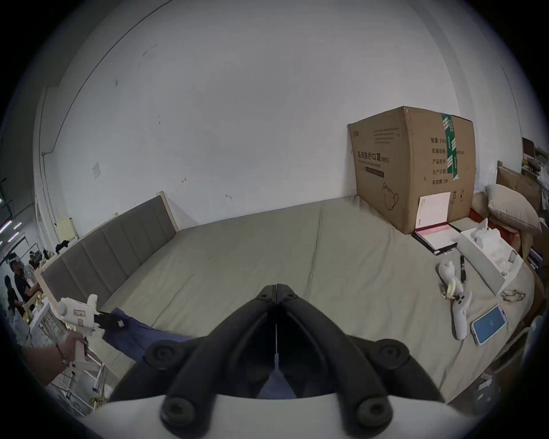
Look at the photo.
Is the surface at 147,320 at less than 200 mm from the camera? -> No.
Quick check: how far is the surface at 304,238 from the surface at 198,307? A rough figure will do. Tell me briefly. -> Straight line: 503 mm.
Given 330 mm, is the surface at 190,272 nearer the camera than that? -> No.
Need depth of the surface at 304,238 from the camera. A rough figure will do. Tell me briefly. -> Depth: 703 mm.
